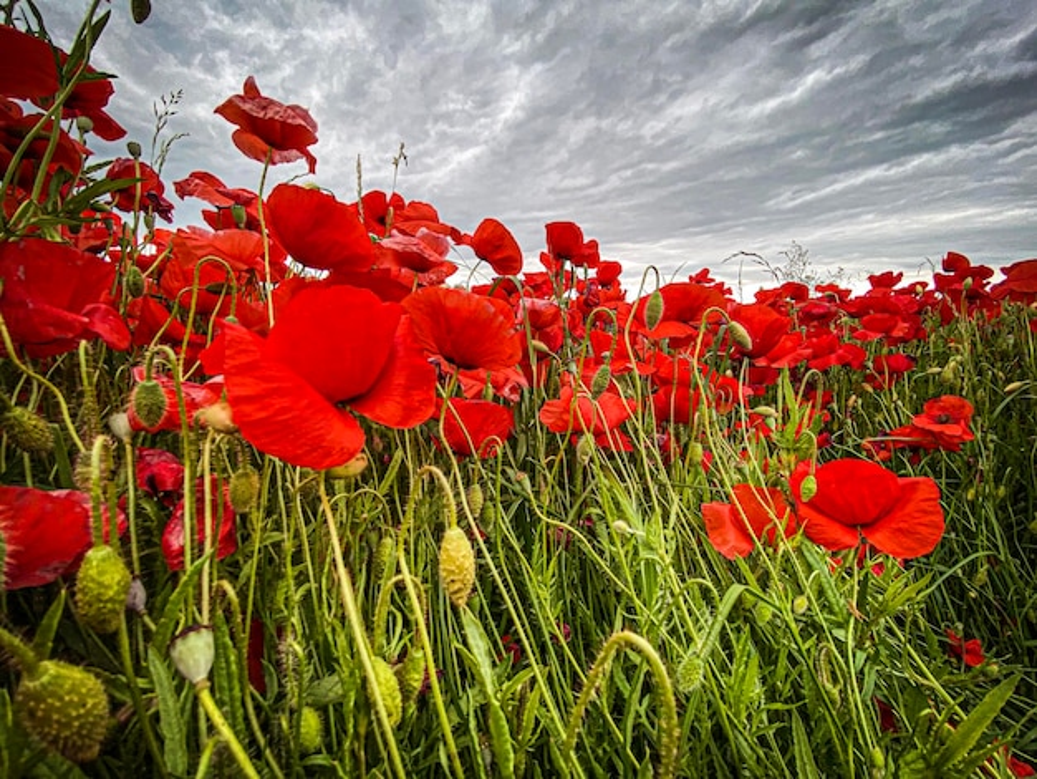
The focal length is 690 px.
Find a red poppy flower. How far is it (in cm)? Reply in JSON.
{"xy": [327, 377], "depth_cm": 24.8}
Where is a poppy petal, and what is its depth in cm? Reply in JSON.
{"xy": [284, 408], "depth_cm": 22.8}
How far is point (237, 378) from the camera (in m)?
0.22
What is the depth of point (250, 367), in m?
0.22
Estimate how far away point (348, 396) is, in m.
0.26
